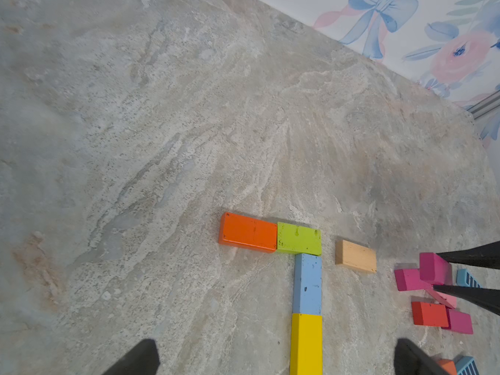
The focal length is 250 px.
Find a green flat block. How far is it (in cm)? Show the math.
Position in the image: (299, 239)
Opposite edges: (297, 253), (300, 226)
Apparent size = √((300 - 297)² + (253 - 226)²) = 27 px
Actual size ≈ 3.0 cm
Distance = focal length · actual size / apparent size = 250 · 3.0 / 27 = 27.8 cm
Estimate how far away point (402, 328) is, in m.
0.337
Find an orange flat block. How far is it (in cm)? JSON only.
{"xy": [248, 231], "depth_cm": 25.7}
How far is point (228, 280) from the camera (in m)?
0.248
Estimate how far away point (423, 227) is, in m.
0.431
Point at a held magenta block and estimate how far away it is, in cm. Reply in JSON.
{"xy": [432, 267], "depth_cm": 27.2}
